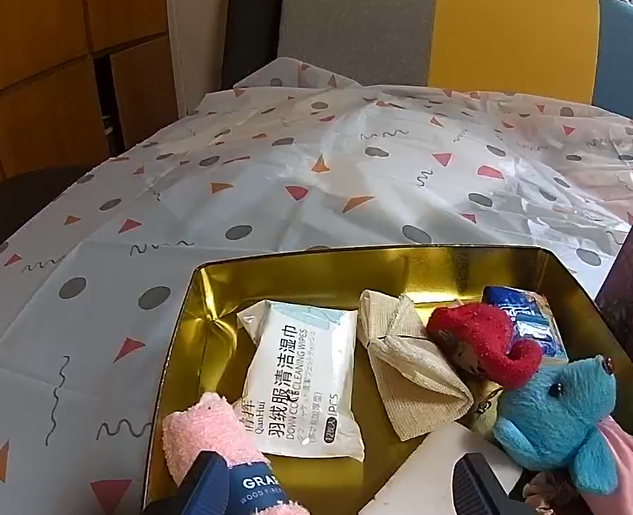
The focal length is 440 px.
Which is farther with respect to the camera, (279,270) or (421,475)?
(279,270)

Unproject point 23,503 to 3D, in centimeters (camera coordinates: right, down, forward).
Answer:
(-19.2, 14.3, 20.2)

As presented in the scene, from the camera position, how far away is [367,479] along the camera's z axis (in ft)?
0.721

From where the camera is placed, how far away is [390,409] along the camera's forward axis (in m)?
0.240

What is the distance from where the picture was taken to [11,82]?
796 mm

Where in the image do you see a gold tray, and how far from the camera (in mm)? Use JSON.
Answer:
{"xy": [342, 270], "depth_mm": 330}

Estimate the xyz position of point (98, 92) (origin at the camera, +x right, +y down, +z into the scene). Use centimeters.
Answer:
(-62.8, -50.8, 111.8)

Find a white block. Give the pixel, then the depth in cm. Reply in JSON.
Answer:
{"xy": [414, 508], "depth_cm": 18.5}

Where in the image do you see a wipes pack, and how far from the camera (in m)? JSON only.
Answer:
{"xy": [303, 389], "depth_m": 0.235}

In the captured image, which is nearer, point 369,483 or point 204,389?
point 369,483

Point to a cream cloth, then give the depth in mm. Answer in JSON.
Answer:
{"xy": [414, 373], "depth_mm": 222}

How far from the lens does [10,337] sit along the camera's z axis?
1.104 feet

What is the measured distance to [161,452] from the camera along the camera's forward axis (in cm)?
19.2

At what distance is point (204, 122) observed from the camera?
0.845m

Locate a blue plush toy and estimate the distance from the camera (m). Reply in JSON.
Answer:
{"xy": [571, 422], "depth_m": 0.180}

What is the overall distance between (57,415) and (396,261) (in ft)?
0.905

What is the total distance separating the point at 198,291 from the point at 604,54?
100.4cm

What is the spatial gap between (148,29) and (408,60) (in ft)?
2.803

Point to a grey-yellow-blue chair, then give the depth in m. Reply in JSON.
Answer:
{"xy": [486, 27], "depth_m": 0.857}

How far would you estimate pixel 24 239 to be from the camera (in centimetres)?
49.9

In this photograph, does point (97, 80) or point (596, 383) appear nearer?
point (596, 383)

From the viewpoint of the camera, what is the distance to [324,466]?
227 mm

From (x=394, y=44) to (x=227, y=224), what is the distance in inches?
28.37
